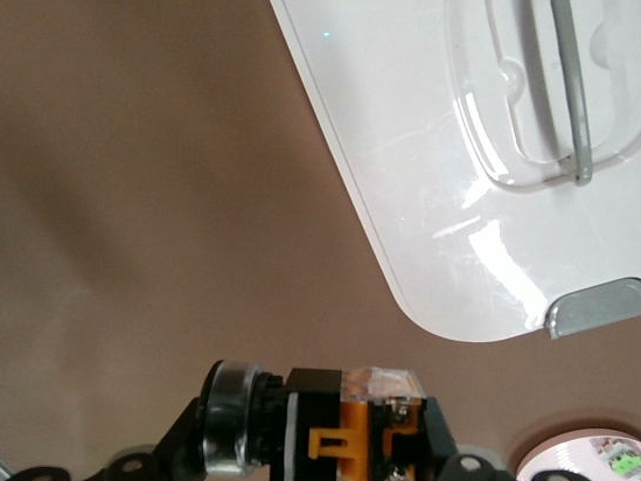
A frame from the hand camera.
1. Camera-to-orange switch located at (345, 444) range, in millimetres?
126 mm
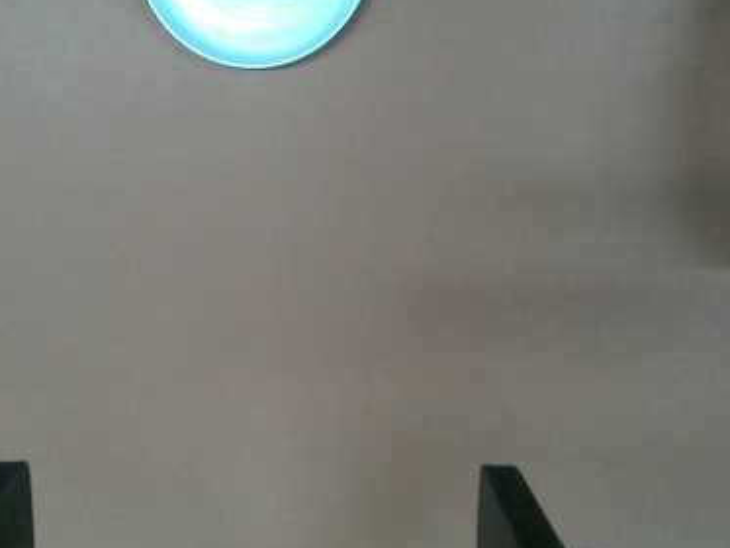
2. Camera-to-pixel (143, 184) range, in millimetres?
625 mm
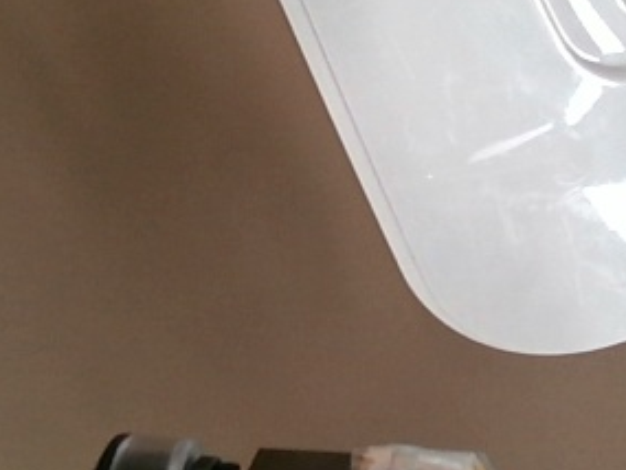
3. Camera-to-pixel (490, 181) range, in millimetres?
278 mm
